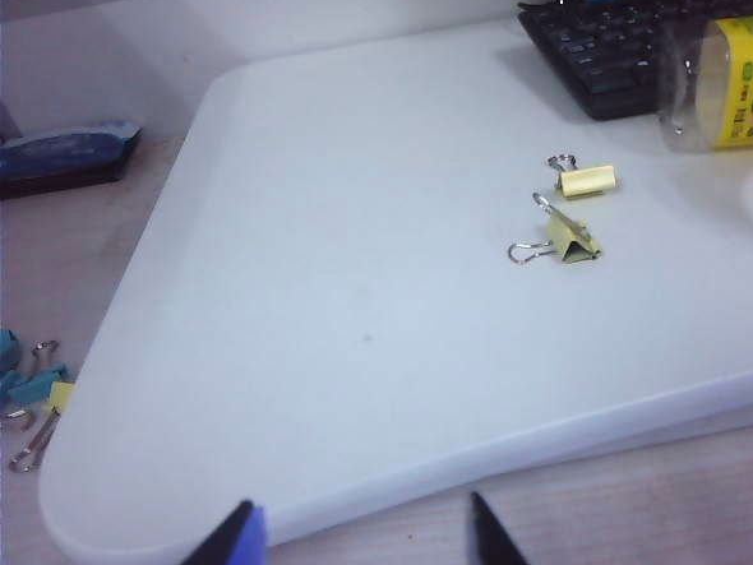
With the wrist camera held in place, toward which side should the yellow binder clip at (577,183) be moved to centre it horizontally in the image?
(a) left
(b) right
(a)
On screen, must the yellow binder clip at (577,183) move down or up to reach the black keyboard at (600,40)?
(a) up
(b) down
(a)
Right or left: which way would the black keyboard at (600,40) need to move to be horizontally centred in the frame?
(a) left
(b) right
(a)
